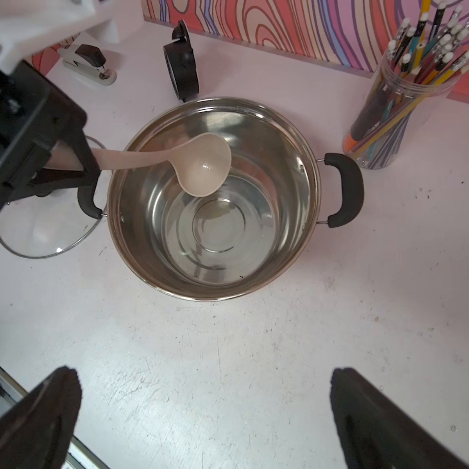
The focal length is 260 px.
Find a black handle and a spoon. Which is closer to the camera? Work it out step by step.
Black handle: pixel (346, 165), depth: about 30.0 cm
Spoon: pixel (200, 158), depth: about 40.1 cm
Comparison: 30.0 < 40.1
Closer to the camera: black handle
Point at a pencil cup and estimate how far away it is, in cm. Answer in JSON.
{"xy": [400, 104], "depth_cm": 32.1}
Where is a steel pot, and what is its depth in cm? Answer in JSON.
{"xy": [208, 248], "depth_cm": 42.9}
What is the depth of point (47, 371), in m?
0.402
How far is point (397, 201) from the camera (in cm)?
40.4
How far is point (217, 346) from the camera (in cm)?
37.5
